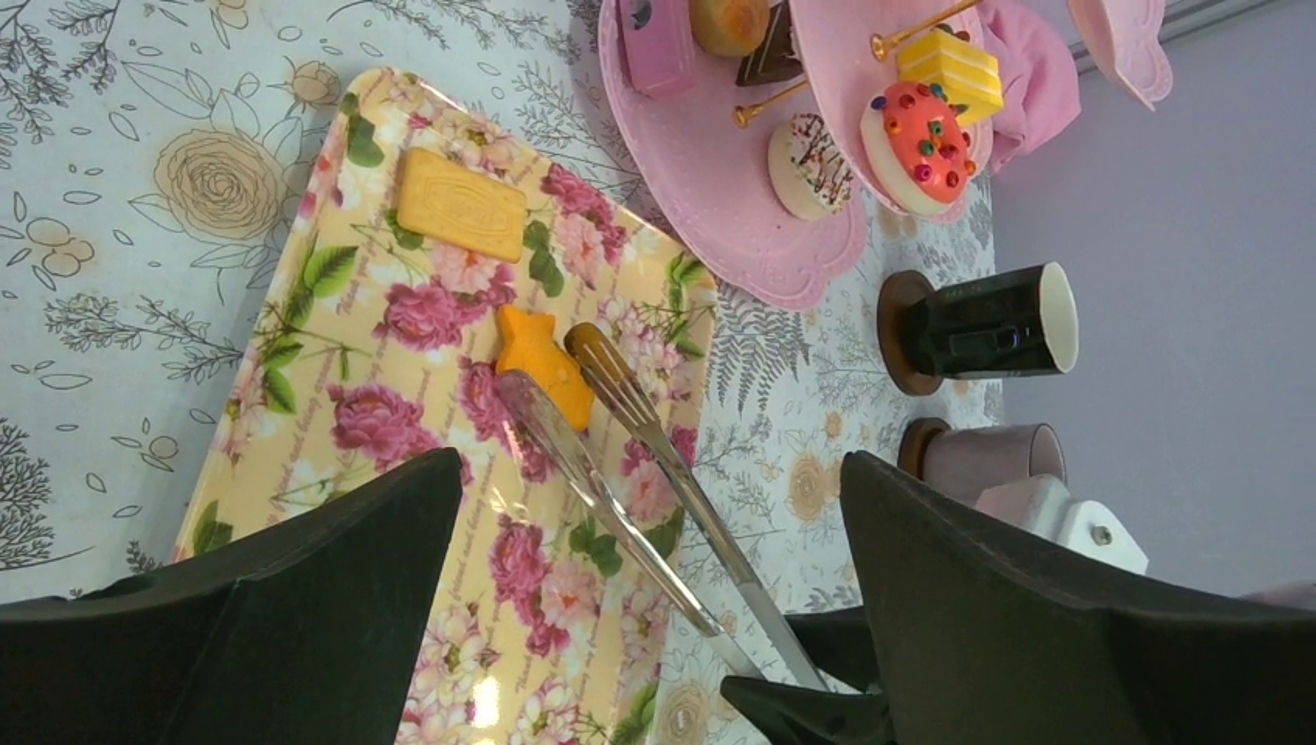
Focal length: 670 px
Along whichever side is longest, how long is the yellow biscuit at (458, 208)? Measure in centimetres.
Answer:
My estimate is 5.4 centimetres.
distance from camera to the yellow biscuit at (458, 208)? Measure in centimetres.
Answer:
28.0 centimetres from the camera.
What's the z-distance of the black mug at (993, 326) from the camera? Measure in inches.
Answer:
Depth: 19.0 inches.
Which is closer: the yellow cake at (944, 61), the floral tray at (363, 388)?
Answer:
The nearer one is the floral tray.
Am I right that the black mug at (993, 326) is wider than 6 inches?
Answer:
no
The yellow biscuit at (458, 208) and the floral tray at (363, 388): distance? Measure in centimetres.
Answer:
It comes to 8.5 centimetres.
